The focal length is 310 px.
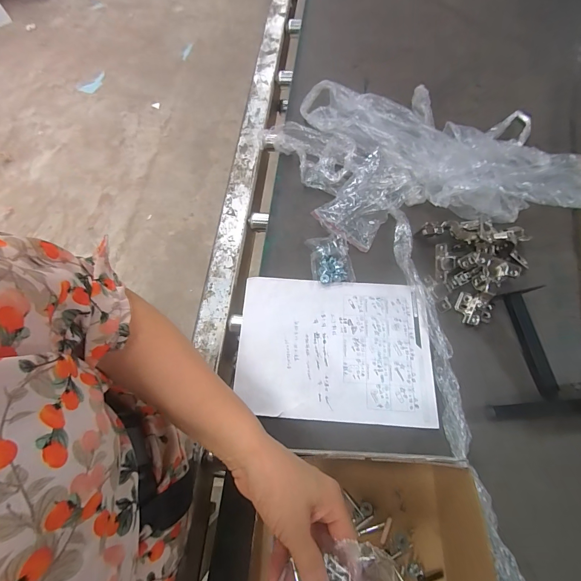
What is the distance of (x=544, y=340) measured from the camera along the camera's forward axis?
446 mm

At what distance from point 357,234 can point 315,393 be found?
278mm

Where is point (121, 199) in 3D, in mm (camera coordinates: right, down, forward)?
(-954, -511, 1757)

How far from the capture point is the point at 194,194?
169.7 centimetres

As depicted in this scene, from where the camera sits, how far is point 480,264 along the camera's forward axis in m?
0.470

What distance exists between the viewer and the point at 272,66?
0.761 metres

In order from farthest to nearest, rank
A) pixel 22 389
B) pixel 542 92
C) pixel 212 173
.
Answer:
pixel 212 173, pixel 542 92, pixel 22 389

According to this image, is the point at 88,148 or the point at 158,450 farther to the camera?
the point at 88,148

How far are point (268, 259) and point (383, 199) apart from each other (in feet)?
0.736

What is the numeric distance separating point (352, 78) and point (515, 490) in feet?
2.717

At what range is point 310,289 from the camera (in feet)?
1.659

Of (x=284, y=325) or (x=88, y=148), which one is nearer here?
(x=284, y=325)

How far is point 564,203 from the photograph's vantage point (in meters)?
0.479

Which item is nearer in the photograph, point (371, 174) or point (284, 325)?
point (284, 325)

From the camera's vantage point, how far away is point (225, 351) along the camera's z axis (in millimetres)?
491

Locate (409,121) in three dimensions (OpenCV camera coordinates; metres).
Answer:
(0.218, -0.308, 0.566)

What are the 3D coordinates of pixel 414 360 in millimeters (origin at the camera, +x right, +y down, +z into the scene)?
(181, 103, 456)

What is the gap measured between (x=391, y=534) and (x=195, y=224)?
1543 mm

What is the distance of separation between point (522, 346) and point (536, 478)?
0.175m

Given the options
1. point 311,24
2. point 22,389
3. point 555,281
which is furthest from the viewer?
point 311,24

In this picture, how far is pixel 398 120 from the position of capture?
0.570 meters

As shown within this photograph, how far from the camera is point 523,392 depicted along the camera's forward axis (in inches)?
17.38

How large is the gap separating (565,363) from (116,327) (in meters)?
0.577
